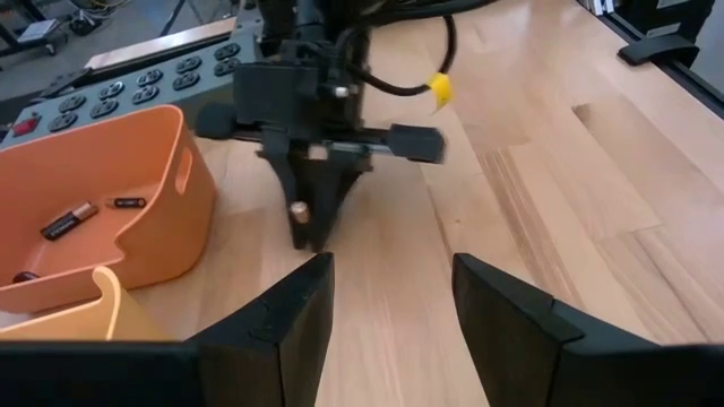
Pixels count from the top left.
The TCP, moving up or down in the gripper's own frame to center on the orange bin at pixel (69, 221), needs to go 8 centimeters down.
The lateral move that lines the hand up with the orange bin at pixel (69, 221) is 30 centimeters left.
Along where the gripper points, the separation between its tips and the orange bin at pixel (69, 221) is 23 centimeters.
